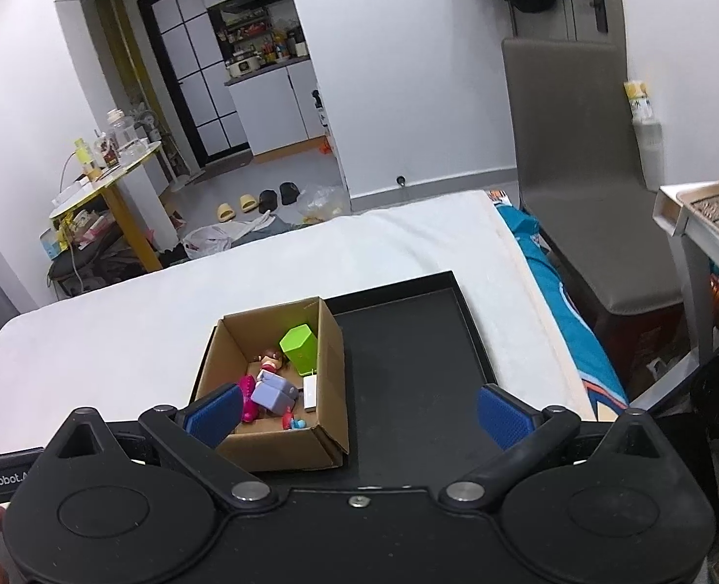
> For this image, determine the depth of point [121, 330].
approx. 715 mm
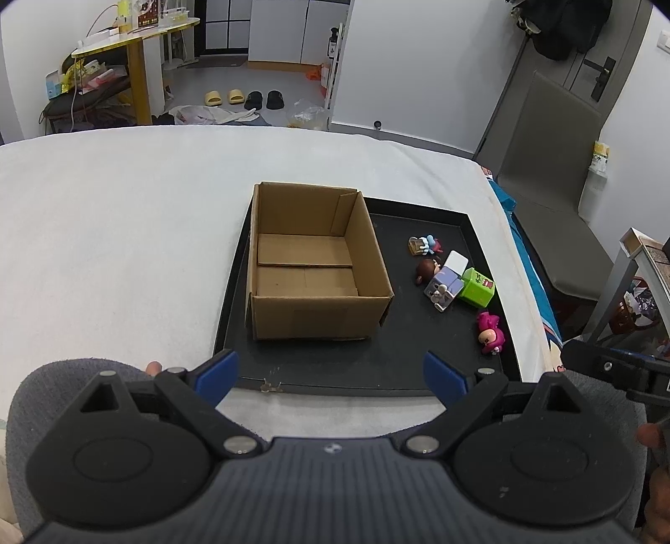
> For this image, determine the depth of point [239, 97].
approx. 1725 mm
